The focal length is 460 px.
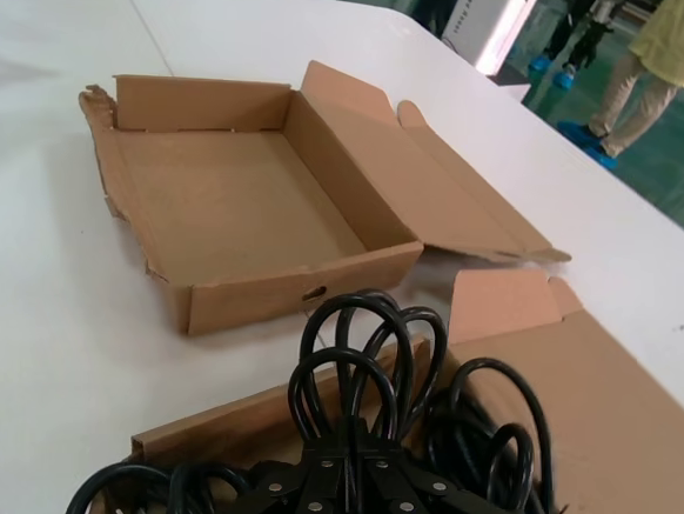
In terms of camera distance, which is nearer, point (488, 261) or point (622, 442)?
point (622, 442)

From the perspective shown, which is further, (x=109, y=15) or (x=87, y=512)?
(x=109, y=15)

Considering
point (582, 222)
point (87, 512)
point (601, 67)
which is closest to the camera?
point (87, 512)

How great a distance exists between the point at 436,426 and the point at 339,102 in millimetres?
398

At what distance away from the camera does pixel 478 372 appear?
270mm

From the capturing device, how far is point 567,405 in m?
0.28

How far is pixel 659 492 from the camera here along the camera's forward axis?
0.25 metres

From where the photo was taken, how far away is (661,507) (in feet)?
0.78

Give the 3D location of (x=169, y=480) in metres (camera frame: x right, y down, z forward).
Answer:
(-0.068, 0.089, 0.179)

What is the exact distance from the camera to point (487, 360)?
26.1 centimetres

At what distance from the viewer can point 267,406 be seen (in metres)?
0.22

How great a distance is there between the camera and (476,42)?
2.22 metres

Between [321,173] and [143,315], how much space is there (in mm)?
230

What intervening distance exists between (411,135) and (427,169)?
3.96 inches

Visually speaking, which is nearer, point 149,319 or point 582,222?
point 149,319

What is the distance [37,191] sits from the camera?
13.63 inches

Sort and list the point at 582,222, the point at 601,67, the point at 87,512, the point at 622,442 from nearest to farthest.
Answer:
1. the point at 87,512
2. the point at 622,442
3. the point at 582,222
4. the point at 601,67

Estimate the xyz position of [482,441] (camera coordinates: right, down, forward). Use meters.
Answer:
(0.072, 0.095, 0.234)

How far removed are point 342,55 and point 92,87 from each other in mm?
460

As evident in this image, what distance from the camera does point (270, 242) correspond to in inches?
15.04

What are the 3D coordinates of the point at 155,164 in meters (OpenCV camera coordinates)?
(-0.166, -0.083, 0.409)

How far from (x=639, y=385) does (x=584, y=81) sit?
3.83 meters

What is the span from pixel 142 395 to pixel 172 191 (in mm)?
191
